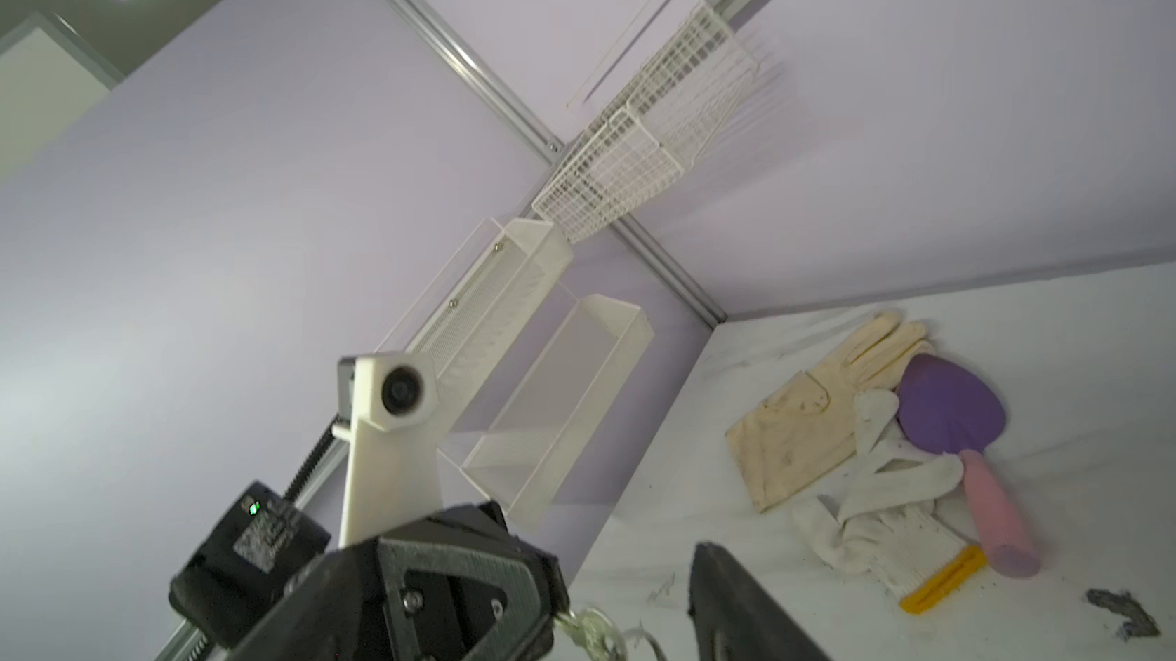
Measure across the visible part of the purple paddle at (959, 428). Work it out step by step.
Real size ~ 18.5 cm
Edges: (913, 357), (1029, 536)
Size in pixels = sqrt((1029 - 913)**2 + (536 - 357)**2) = 213 px
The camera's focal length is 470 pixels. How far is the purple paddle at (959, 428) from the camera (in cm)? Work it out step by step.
Distance = focal length * real size / size in pixels = 470 * 18.5 / 213 = 40.8 cm
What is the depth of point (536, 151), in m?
0.833
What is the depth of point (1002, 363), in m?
0.425
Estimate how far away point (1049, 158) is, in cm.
40.2
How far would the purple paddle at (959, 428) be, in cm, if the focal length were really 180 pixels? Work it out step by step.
Distance = focal length * real size / size in pixels = 180 * 18.5 / 213 = 15.6 cm
